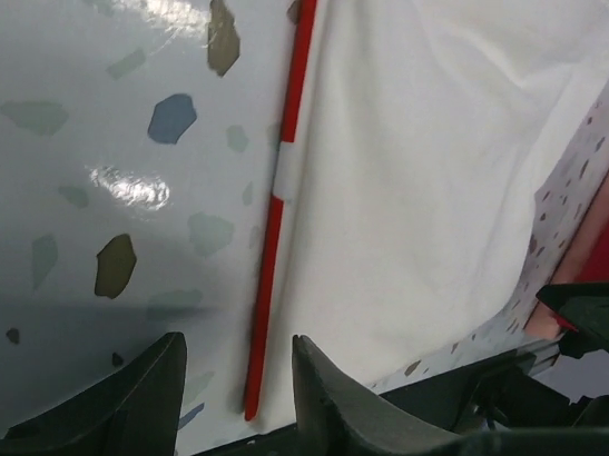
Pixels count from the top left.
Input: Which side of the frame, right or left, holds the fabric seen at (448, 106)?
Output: Right
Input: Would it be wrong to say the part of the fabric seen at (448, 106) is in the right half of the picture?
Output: No
